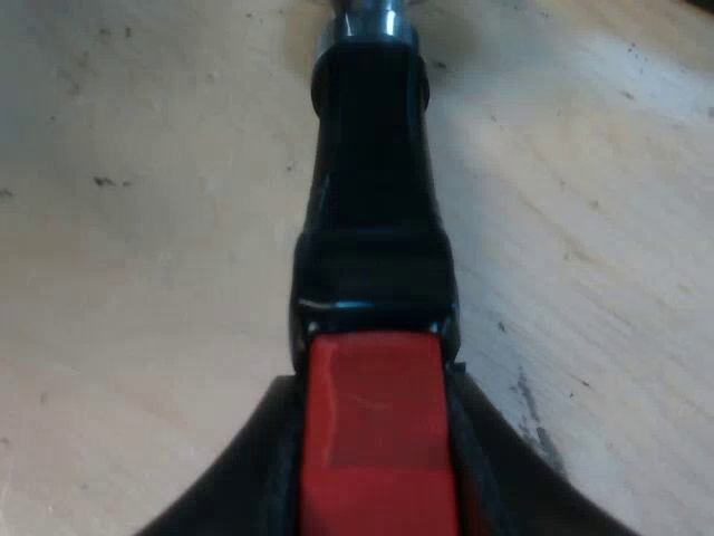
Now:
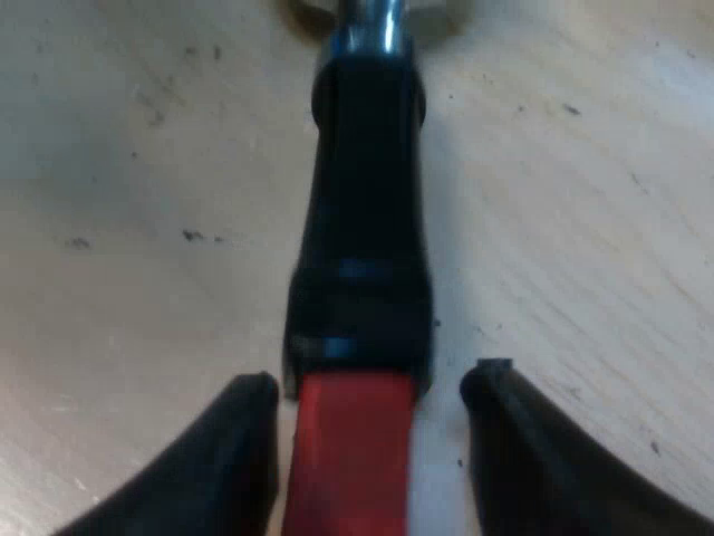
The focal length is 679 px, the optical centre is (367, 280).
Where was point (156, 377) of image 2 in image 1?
[70, 298]
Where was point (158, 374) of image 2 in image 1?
[72, 296]
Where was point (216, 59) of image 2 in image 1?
[127, 37]
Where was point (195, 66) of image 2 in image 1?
[108, 44]
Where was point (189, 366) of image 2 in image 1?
[99, 288]
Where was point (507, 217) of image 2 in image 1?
hidden
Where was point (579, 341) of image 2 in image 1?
hidden
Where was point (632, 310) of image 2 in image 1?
[485, 227]
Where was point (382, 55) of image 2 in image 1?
moved
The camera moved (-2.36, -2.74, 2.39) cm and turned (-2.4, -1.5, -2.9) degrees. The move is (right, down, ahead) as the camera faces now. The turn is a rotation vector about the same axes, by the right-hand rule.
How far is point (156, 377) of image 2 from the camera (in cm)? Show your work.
Match in image 1: (70, 298)
Lens distortion: small
Without the rotation = (70, 298) rotated by (2.4, 1.5, 2.9) degrees = (91, 255)
Parallax in y = 255 − 377 = -122 px
Pixels from centre = 255 − 280 = -25 px
Depth = (focal length × move down − pixels from centre × move ahead) ÷ parallax = (679 × (-2.74) − (-25) × 2.39) ÷ (-122) = (-1860.46 − (-59.75)) ÷ (-122) = -1800.71 ÷ (-122) = 14.8 cm
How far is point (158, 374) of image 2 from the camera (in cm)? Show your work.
Match in image 1: (72, 296)
Lens distortion: small
Without the rotation = (72, 296) rotated by (2.4, 1.5, 2.9) degrees = (93, 253)
Parallax in y = 253 − 374 = -121 px
Pixels from centre = 253 − 280 = -27 px
Depth = (focal length × move down − pixels from centre × move ahead) ÷ parallax = (679 × (-2.74) − (-27) × 2.39) ÷ (-121) = (-1860.46 − (-64.53)) ÷ (-121) = -1795.93 ÷ (-121) = 14.8 cm
